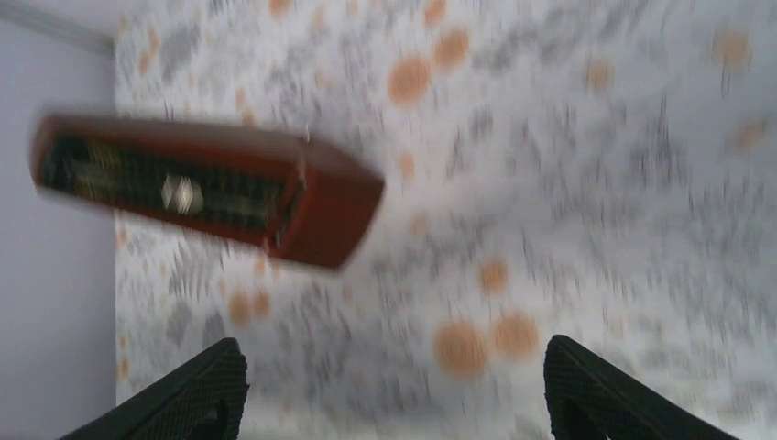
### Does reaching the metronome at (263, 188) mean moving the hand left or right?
Left

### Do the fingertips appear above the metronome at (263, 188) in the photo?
No

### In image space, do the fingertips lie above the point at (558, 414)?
Yes

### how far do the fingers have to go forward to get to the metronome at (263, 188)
6.7 inches

